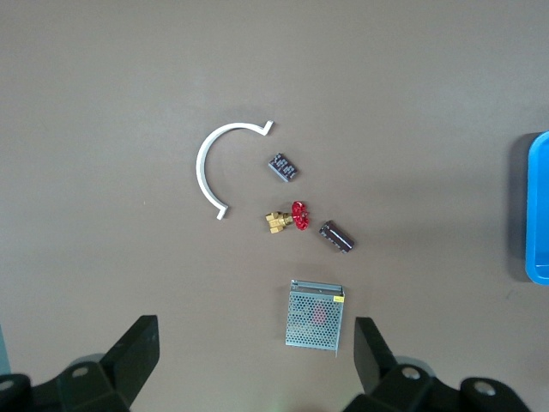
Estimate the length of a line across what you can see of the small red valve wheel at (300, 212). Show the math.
True span: about 4.8 cm
Opposite edges: (300, 202), (300, 229)
Span in pixels = 229 - 202 = 27 px
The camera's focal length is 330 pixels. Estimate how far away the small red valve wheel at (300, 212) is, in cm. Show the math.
Depth = focal length * true span / span in pixels = 330 * 4.8 / 27 = 58.7 cm
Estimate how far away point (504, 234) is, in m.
0.592
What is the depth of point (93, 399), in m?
0.086
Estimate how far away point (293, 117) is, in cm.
58.9
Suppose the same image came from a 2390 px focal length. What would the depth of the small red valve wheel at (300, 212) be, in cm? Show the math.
Depth = focal length * true span / span in pixels = 2390 * 4.8 / 27 = 424.9 cm
